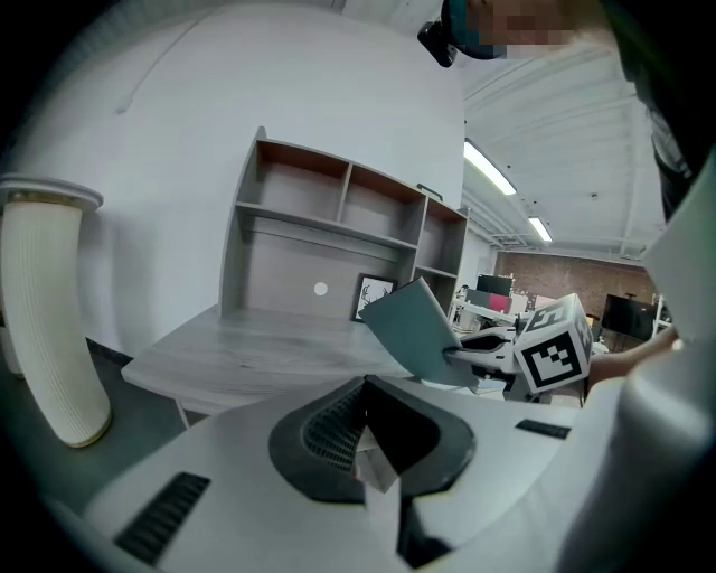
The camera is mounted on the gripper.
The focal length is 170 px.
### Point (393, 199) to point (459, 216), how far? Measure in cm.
30.6

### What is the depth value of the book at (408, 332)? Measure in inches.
10.9

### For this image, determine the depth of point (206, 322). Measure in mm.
358

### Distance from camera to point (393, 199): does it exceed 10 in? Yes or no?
yes

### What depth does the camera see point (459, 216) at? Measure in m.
0.657

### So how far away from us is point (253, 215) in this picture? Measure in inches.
19.1

